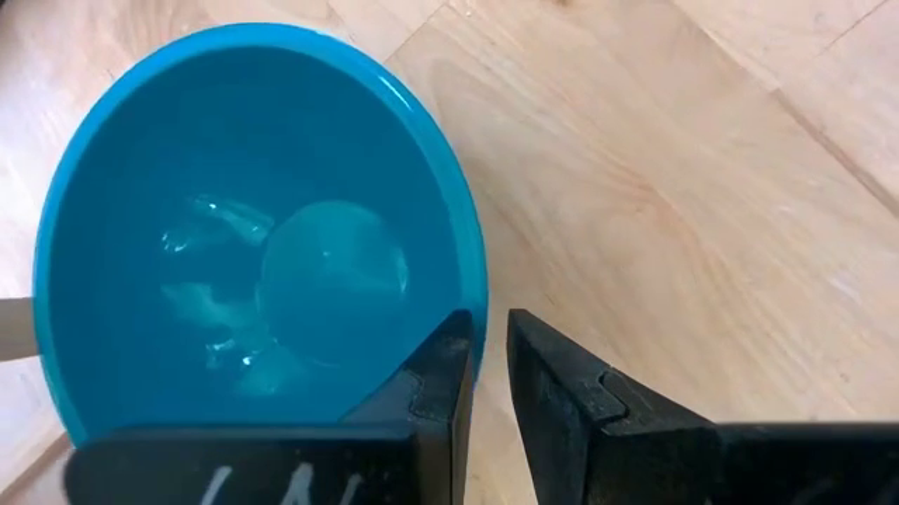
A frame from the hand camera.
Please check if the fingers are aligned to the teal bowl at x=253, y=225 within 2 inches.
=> Nope
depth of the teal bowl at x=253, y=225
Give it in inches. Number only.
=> 7.0
